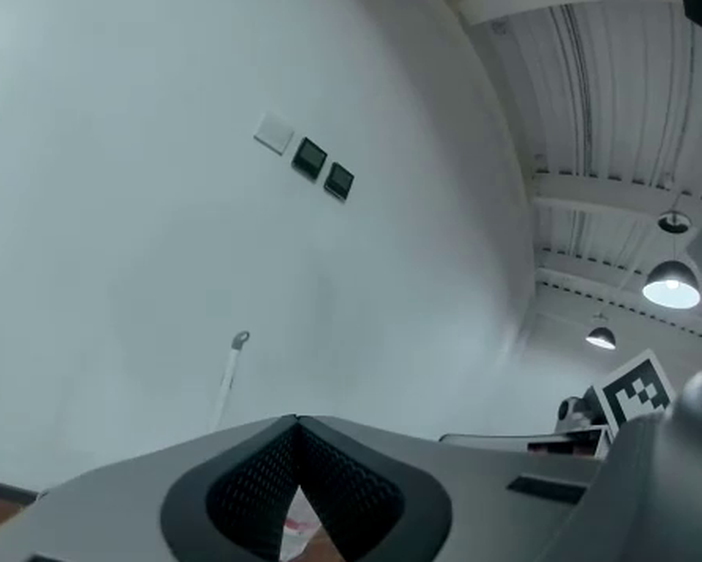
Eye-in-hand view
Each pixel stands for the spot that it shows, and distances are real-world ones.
Let me check the distance from the spot at pixel (276, 167) to the spot at pixel (139, 435).
Answer:
83.9 cm.
Do you see a thin broom handle anywhere? (yes/no)
Answer:
Yes.
In this picture, how far from the camera is the spot at pixel (391, 224)?
Answer:
92.6 cm.
